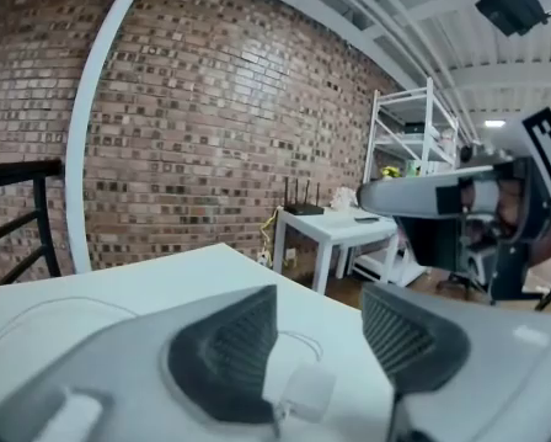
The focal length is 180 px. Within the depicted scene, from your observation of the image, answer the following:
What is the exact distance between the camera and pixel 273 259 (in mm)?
1399

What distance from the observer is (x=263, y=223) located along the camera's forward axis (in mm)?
1329

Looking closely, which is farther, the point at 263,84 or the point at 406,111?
the point at 406,111

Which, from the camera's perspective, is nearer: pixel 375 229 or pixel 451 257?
pixel 451 257

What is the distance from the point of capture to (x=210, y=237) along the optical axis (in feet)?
3.931

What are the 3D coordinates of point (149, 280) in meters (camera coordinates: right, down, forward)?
(-0.291, 0.140, 0.398)

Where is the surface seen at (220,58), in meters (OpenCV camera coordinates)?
(-0.377, -0.956, 0.870)

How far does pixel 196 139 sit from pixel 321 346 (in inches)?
43.79

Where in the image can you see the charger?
(306, 392)

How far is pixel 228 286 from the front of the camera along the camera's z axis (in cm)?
42.8

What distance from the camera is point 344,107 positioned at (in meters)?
1.328

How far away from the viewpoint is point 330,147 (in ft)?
4.529

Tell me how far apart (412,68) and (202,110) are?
8.374 ft

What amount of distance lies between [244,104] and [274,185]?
0.575 metres

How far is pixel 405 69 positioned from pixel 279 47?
1.799m

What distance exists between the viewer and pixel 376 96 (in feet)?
4.523

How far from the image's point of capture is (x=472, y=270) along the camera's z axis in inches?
3.89
